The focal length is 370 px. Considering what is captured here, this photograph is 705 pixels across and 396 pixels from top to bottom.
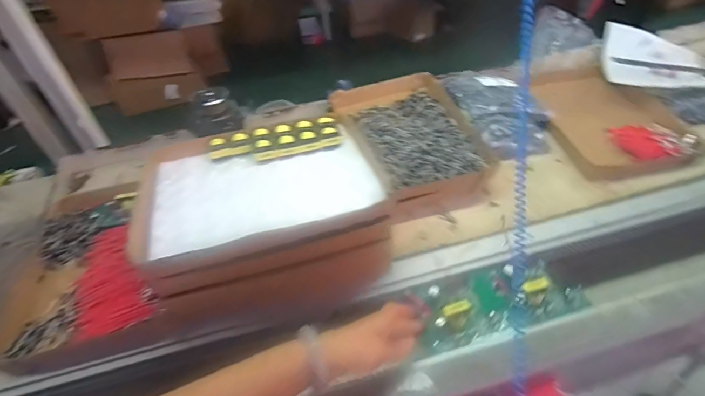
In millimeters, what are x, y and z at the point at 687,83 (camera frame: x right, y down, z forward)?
(669, -228, 741)

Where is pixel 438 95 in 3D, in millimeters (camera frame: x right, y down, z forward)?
(182, -218, 789)

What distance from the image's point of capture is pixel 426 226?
0.626 meters

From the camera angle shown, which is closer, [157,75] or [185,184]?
[185,184]

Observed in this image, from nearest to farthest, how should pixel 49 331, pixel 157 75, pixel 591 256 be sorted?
pixel 49 331 → pixel 591 256 → pixel 157 75

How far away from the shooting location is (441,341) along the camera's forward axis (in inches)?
18.57

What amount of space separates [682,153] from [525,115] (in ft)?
0.899

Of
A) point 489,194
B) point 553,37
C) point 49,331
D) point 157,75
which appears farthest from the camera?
point 157,75

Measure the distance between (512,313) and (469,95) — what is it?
1.468ft

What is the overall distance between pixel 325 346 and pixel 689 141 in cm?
75.6

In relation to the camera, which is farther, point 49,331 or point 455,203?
point 455,203

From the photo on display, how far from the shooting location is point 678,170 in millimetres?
666

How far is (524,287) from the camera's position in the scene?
1.620 feet

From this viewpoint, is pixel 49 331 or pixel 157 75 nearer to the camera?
pixel 49 331

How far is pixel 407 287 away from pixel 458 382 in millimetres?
135

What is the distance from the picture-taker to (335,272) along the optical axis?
532 millimetres

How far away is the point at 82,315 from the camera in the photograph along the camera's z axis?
51.0 centimetres

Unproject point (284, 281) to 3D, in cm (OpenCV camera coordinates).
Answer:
(-9.5, 11.8, 52.3)

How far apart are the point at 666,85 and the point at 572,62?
0.604 feet

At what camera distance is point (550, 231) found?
0.572 m

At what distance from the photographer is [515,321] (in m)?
0.477

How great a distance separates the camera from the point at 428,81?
80.6 centimetres

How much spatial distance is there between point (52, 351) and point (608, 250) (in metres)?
0.820
